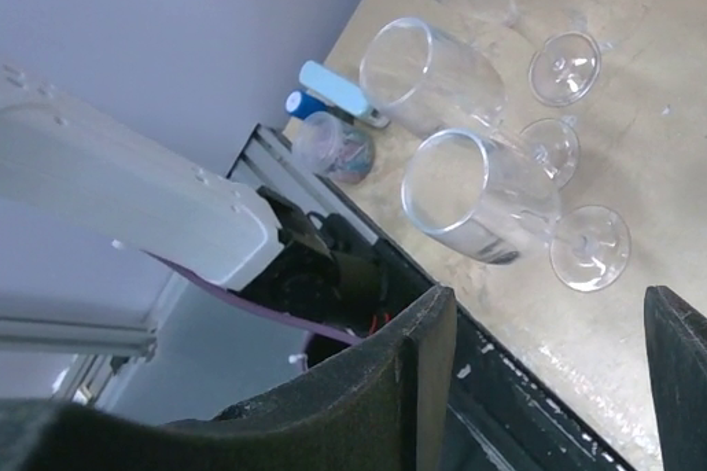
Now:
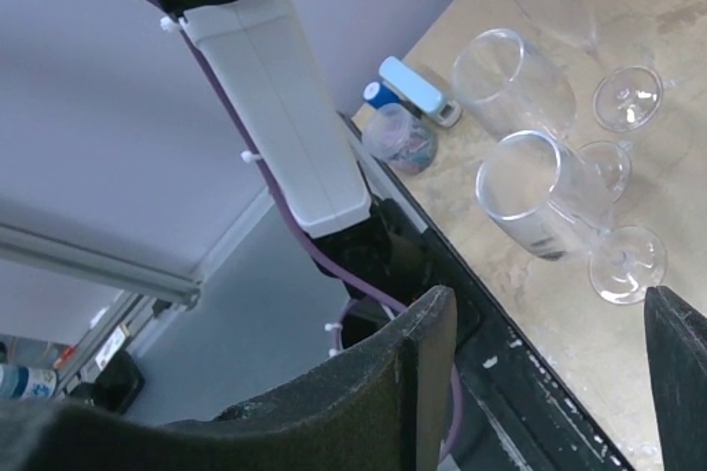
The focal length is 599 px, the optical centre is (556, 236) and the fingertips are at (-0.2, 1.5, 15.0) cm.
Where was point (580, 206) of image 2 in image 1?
[522, 198]
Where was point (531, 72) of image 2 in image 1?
[447, 60]
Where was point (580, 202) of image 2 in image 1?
[521, 194]
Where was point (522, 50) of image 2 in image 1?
[430, 38]
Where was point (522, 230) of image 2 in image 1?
[462, 239]
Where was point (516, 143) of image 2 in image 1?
[438, 145]
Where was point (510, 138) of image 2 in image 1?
[430, 140]
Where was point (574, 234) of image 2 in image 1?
[523, 229]
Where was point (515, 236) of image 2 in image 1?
[457, 248]
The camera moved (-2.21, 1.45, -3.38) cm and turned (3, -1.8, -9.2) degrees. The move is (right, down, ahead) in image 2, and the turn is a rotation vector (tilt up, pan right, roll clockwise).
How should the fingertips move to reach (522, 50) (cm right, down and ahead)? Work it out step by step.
Match in image 1: (430, 38)
Lens distortion: small
Corrected for the turn = (430, 38) rotated by (-3, 1.8, 9.2) degrees = (481, 57)
Parallax in x = 481 - 522 = -41 px
Pixels from centre = 481 - 556 = -75 px
Depth = (focal length * move right - pixels from centre * move ahead) / parallax = (599 * (-2.21) - (-75) * (-3.38)) / (-41) = (-1323.79 - 253.5) / (-41) = -1577.29 / (-41) = 38.5 cm
Right of the camera = (x - centre x) * depth / focal length = (522 - 556) * 38.5 / 599 = -2.2 cm
Down from the camera = (y - centre y) * depth / focal length = (50 - 236) * 38.5 / 599 = -12.0 cm
Offset = (right, down, depth) - fingertips = (-2.2, -12.0, 38.5) - (-0.2, 1.5, 15.0) = (-2.0, -13.5, 23.5) cm
Between the fingers? no
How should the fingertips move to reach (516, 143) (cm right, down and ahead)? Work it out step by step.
Match in image 1: (438, 145)
Lens distortion: small
Corrected for the turn = (438, 145) rotated by (-3, 1.8, 9.2) degrees = (471, 161)
Parallax in x = 471 - 516 = -45 px
Pixels from centre = 471 - 556 = -85 px
Depth = (focal length * move right - pixels from centre * move ahead) / parallax = (599 * (-2.21) - (-85) * (-3.38)) / (-45) = (-1323.79 - 287.3) / (-45) = -1611.09 / (-45) = 35.8 cm
Right of the camera = (x - centre x) * depth / focal length = (516 - 556) * 35.8 / 599 = -2.4 cm
Down from the camera = (y - centre y) * depth / focal length = (143 - 236) * 35.8 / 599 = -5.6 cm
Offset = (right, down, depth) - fingertips = (-2.4, -5.6, 35.8) - (-0.2, 1.5, 15.0) = (-2.2, -7.1, 20.8) cm
Between the fingers? no
